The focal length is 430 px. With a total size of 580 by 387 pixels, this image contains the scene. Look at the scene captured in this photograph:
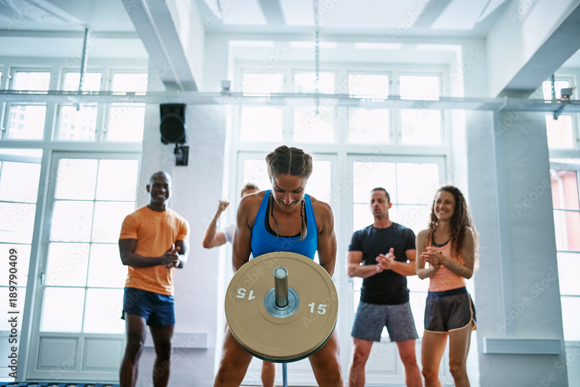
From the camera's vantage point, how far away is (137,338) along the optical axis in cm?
289

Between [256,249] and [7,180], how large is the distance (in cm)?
375

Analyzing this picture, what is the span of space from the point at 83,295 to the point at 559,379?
4535 millimetres

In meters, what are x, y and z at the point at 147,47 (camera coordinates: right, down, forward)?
(-1.19, -1.22, 3.56)

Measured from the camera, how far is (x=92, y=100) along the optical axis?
3818 mm

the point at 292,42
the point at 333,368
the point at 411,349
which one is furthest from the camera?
the point at 292,42

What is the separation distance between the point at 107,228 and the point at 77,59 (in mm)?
1971

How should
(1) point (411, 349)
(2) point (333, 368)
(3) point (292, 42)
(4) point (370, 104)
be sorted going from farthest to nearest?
(3) point (292, 42), (4) point (370, 104), (1) point (411, 349), (2) point (333, 368)

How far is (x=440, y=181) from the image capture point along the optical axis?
456 centimetres

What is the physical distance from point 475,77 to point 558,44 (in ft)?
3.68

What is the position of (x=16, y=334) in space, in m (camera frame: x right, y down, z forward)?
(-2.62, 1.35, 4.08)

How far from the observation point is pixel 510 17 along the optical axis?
4.00 meters

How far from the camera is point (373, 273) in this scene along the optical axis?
10.2 feet

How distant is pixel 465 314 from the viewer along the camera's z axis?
278 cm

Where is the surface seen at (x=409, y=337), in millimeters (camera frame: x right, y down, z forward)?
(851, 1022, 3025)

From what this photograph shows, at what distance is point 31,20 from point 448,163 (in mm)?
4501

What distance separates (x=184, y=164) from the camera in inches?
163

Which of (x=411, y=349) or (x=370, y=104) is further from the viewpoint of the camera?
(x=370, y=104)

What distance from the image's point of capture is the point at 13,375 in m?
4.00

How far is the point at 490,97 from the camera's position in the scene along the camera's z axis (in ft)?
13.8

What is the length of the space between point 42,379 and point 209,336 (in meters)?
1.68

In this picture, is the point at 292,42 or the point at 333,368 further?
the point at 292,42

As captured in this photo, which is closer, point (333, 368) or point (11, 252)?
point (333, 368)
